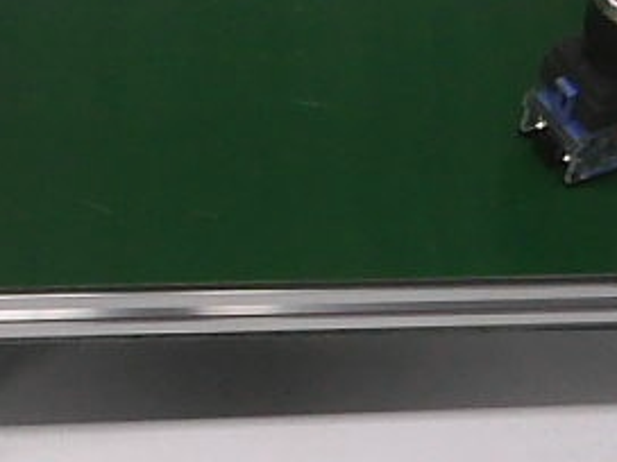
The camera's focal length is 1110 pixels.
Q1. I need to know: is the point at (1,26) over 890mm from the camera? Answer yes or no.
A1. no

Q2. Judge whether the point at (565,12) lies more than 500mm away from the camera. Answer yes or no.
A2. no

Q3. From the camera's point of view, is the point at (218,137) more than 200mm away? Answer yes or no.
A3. yes

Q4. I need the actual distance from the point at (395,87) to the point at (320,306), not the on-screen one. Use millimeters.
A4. about 96mm

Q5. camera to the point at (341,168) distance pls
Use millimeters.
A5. about 357mm

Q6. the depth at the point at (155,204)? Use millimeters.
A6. about 339mm

